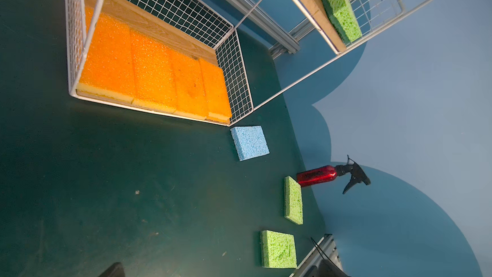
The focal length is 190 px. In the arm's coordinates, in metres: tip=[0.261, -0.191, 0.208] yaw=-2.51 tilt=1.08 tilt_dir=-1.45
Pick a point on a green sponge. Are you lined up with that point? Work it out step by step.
Green sponge: pixel (336, 3)
Going straight down, the gripper lands at: (105, 260)
Offset right in the picture ≈ 0.124 m
Offset up in the picture ≈ 0.259 m
Picture right, in the arm's axes = (cos(yaw), sin(yaw)) = (cos(-2.51), sin(-2.51)) = (-0.807, -0.590)
Picture up, in the arm's axes = (-sin(yaw), cos(yaw)) = (0.590, -0.807)
Move = offset right * picture right + offset up * picture up = 0.124 * (-0.807, -0.590) + 0.259 * (0.590, -0.807) = (0.053, -0.282) m
Target = tip + move = (0.261, -0.191) + (0.053, -0.282) = (0.314, -0.473) m
Length of the move = sqrt(0.053^2 + (-0.282)^2) = 0.287 m
Lined up (within 0.02 m)? 0.287 >= 0.02, so no
